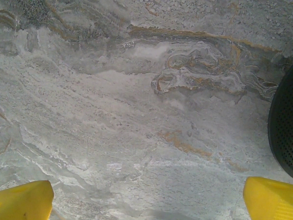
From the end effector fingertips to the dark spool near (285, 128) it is 211 millimetres.
